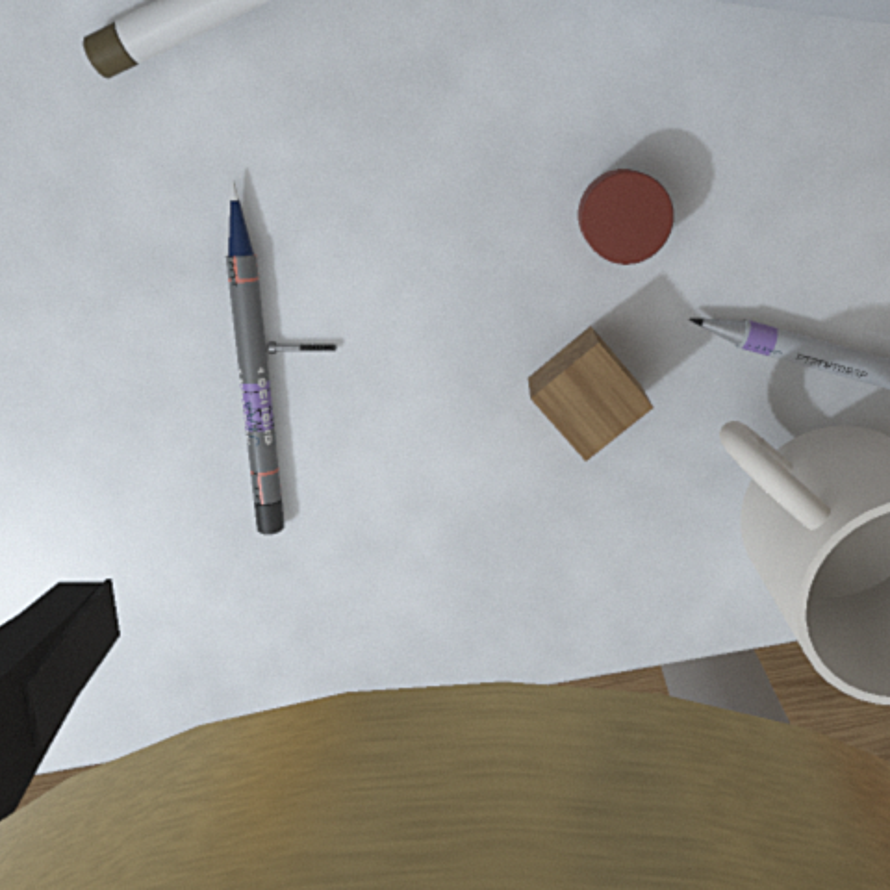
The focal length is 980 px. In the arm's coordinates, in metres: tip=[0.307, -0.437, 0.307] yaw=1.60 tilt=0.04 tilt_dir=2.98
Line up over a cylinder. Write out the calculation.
Cylinder: pixel (625, 216)
Spot straight below the gripper: (499, 284)
Gap right in the picture ≈ 0.044 m
Gap up in the picture ≈ 0.027 m
Picture right, in the arm's axes = (cos(yaw), sin(yaw)) = (cos(1.60), sin(1.60)) = (-0.029, 1.000)
Picture up, in the arm's axes = (-sin(yaw), cos(yaw)) = (-1.000, -0.029)
Move = gap right · picture right + gap up · picture up = 0.044 · (-0.029, 1.000) + 0.027 · (-1.000, -0.029) = (-0.028, 0.043) m
Target = tip + move = (0.307, -0.437) + (-0.028, 0.043) = (0.279, -0.394) m
Length of the move = √((-0.028)² + 0.043²) = 0.051 m
Lined up to begin with (within 0.02 m)? 0.051 ≥ 0.02, so no
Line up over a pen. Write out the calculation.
Pen: pixel (253, 371)
Spot straight below the gripper: (499, 284)
Gap right in the picture ≈ -0.091 m
Gap up in the picture ≈ -0.030 m
Picture right, in the arm's axes = (cos(yaw), sin(yaw)) = (cos(1.60), sin(1.60)) = (-0.029, 1.000)
Picture up, in the arm's axes = (-sin(yaw), cos(yaw)) = (-1.000, -0.029)
Move = gap right · picture right + gap up · picture up = -0.091 · (-0.029, 1.000) + (-0.030) · (-1.000, -0.029) = (0.033, -0.090) m
Target = tip + move = (0.307, -0.437) + (0.033, -0.090) = (0.340, -0.527) m
Length of the move = √(0.033² + (-0.090)²) = 0.096 m
Lined up to begin with (within 0.02 m)? 0.096 ≥ 0.02, so no
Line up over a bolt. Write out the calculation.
Bolt: pixel (299, 347)
Spot straight below the gripper: (499, 284)
Gap right in the picture ≈ -0.075 m
Gap up in the picture ≈ -0.023 m
Picture right, in the arm's axes = (cos(yaw), sin(yaw)) = (cos(1.60), sin(1.60)) = (-0.029, 1.000)
Picture up, in the arm's axes = (-sin(yaw), cos(yaw)) = (-1.000, -0.029)
Move = gap right · picture right + gap up · picture up = -0.075 · (-0.029, 1.000) + (-0.023) · (-1.000, -0.029) = (0.025, -0.074) m
Target = tip + move = (0.307, -0.437) + (0.025, -0.074) = (0.332, -0.511) m
Length of the move = √(0.025² + (-0.074)²) = 0.078 m
Lined up to begin with (within 0.02 m)? 0.078 ≥ 0.02, so no
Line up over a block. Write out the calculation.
Block: pixel (588, 394)
Spot straight below the gripper: (499, 284)
Gap right in the picture ≈ 0.032 m
Gap up in the picture ≈ -0.033 m
Picture right, in the arm's axes = (cos(yaw), sin(yaw)) = (cos(1.60), sin(1.60)) = (-0.029, 1.000)
Picture up, in the arm's axes = (-sin(yaw), cos(yaw)) = (-1.000, -0.029)
Move = gap right · picture right + gap up · picture up = 0.032 · (-0.029, 1.000) + (-0.033) · (-1.000, -0.029) = (0.032, 0.033) m
Target = tip + move = (0.307, -0.437) + (0.032, 0.033) = (0.339, -0.404) m
Length of the move = √(0.032² + 0.033²) = 0.046 m
Lined up to begin with (within 0.02 m)? 0.046 ≥ 0.02, so no
